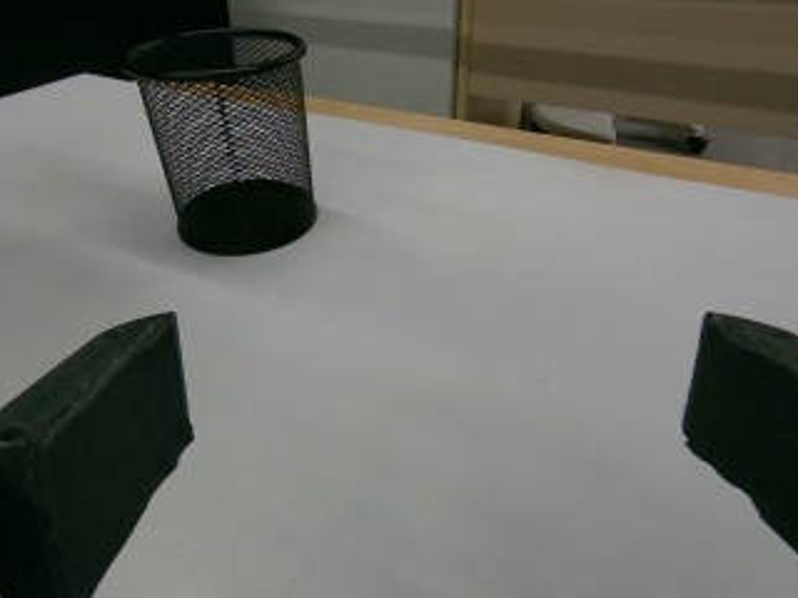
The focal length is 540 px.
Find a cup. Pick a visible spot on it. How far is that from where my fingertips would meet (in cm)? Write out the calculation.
Where the fingertips would meet: pixel (428, 329), depth: about 11.2 cm
Cup: pixel (223, 138), depth: about 25.8 cm
Ahead = object depth - fingertip depth = 25.8 - 11.2 = 14.6 cm
Right of the fingertips: about -8.6 cm
Down from the fingertips: about -8.3 cm
Distance = sqrt(ahead^2 + right^2 + down^2) = sqrt(14.6^2 + (-8.6)^2 + (-8.3)^2) = 18.9 cm
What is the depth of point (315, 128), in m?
0.452
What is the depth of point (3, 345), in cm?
24.0
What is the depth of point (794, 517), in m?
0.073
